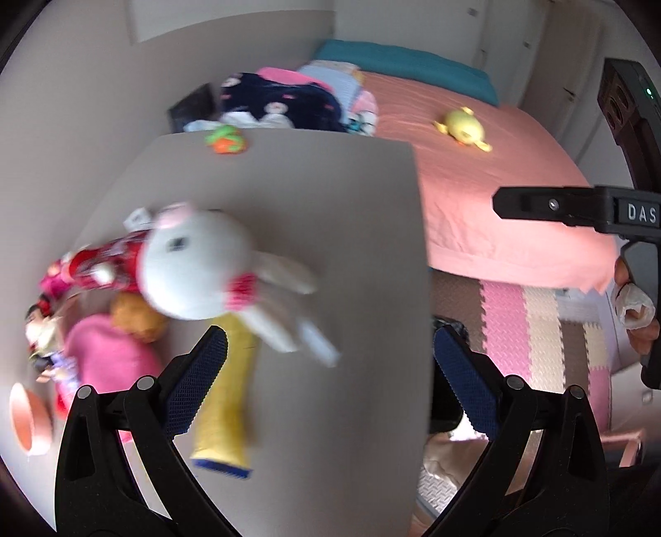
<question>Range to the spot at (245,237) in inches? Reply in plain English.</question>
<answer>Its depth is about 6.1 inches.</answer>
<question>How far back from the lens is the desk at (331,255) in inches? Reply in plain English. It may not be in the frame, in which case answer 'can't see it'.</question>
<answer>Close to 9.4 inches.</answer>
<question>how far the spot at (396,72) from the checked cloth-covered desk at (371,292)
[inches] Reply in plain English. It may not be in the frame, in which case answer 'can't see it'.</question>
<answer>can't see it</answer>
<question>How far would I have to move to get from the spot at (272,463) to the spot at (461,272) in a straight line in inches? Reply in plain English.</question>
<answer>Just about 42.1 inches.</answer>
